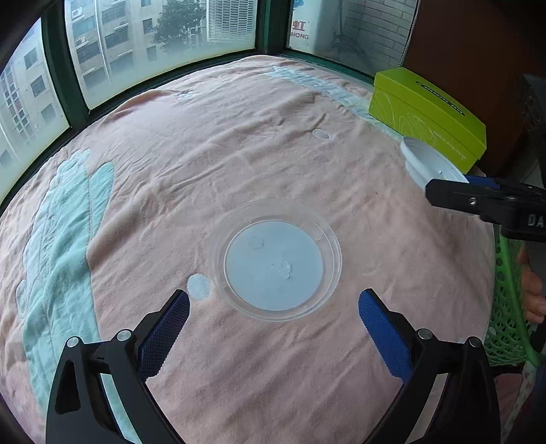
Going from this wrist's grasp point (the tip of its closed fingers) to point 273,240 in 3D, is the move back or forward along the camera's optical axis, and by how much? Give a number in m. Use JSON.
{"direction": "forward", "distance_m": 0.037}

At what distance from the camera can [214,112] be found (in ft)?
0.884

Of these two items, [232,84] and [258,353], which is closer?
[258,353]

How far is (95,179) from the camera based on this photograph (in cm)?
19.8

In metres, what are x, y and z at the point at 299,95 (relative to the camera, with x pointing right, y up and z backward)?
(0.046, 0.236, -0.303)

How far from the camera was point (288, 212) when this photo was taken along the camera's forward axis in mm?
182

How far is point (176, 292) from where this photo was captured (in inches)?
3.90

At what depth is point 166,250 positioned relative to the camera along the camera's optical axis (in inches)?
6.21

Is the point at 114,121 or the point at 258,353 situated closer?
the point at 258,353

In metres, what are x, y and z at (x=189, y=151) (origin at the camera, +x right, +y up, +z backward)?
(-0.098, 0.095, -0.220)

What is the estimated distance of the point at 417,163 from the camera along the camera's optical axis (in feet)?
0.411

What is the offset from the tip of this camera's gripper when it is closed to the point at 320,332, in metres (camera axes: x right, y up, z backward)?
(0.034, -0.034, -0.001)

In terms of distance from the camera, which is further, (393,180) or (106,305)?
(393,180)

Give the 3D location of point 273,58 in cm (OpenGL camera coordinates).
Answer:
(0.4, 50.7, -45.7)

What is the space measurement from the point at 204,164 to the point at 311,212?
4.85 inches

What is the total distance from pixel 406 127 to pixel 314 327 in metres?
0.331

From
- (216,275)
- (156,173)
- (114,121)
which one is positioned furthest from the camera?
(114,121)

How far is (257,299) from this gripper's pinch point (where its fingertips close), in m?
0.020

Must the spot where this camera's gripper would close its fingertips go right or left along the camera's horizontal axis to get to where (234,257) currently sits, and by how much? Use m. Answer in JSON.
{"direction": "left", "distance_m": 0.029}

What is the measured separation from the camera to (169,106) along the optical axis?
28.8 cm

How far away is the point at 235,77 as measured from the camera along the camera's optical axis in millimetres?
359

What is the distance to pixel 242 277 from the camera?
15.1 centimetres

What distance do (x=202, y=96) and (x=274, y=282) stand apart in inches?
13.46

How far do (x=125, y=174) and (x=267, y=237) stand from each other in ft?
0.627

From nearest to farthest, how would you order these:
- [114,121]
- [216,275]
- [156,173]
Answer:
[216,275]
[156,173]
[114,121]

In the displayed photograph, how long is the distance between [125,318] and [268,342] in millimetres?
114

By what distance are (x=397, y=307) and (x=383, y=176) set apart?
0.149 meters
